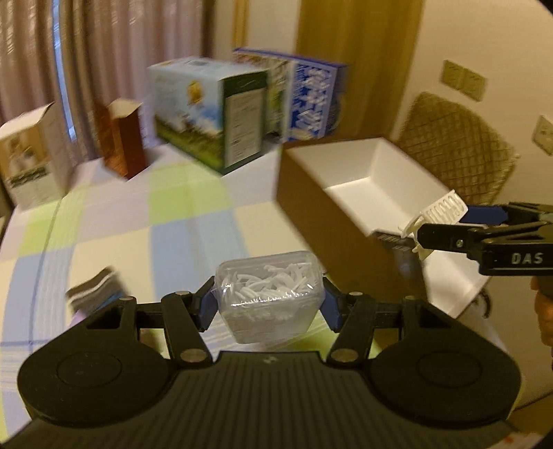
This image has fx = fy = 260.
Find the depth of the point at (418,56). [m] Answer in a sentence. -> In camera coordinates, the point at (418,56) has a depth of 0.690 m.
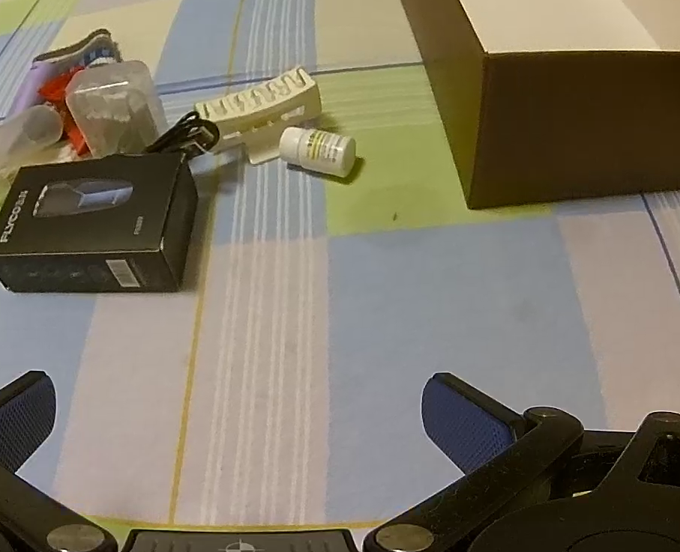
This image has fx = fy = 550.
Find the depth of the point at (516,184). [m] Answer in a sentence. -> In camera coordinates, the point at (516,184) has a depth of 0.332 m.
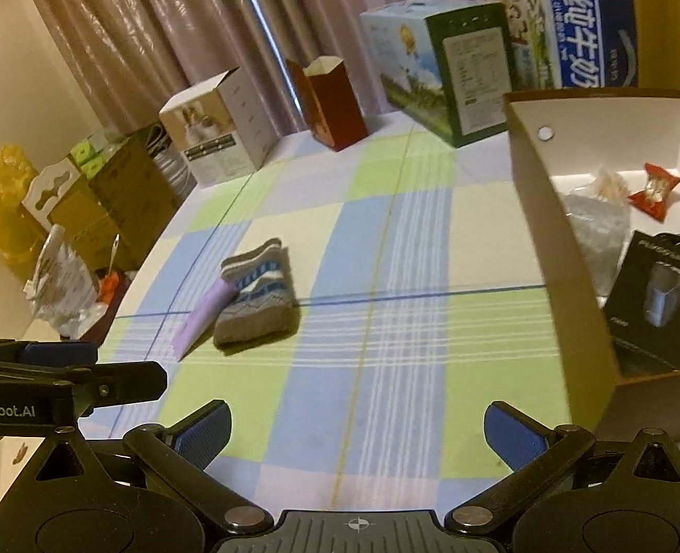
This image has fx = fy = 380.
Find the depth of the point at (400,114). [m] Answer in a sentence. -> In camera coordinates, the point at (400,114) has a depth of 0.672 m.
